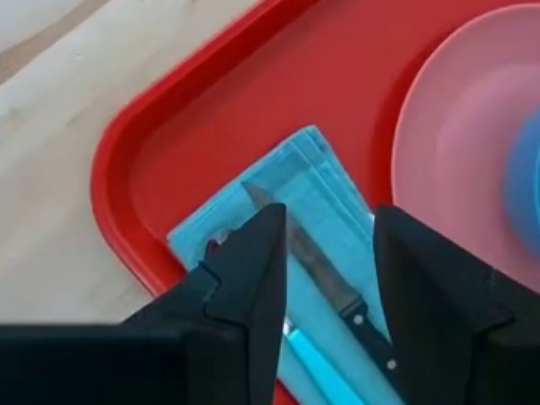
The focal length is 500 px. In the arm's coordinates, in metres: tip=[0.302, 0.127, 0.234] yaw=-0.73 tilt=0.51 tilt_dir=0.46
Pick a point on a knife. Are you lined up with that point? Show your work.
Knife: at (325, 286)
Going straight down, the gripper lands at: (238, 215)
Gap right in the image ≈ 0.057 m
Gap up in the image ≈ -0.047 m
Image right, in the arm's axes = (cos(yaw), sin(yaw)) = (cos(-0.73), sin(-0.73)) = (0.745, -0.667)
Image up, in the arm's axes = (-sin(yaw), cos(yaw)) = (0.667, 0.745)
Move = gap right × image right + gap up × image up = 0.057 × (0.745, -0.667) + (-0.047) × (0.667, 0.745) = (0.011, -0.073) m
Goal = tip + move = (0.302, 0.127) + (0.011, -0.073) = (0.313, 0.054) m
Distance to move = √(0.011² + (-0.073)²) = 0.074 m
Lined up (within 0.02 m)? 0.074 ≥ 0.02, so no
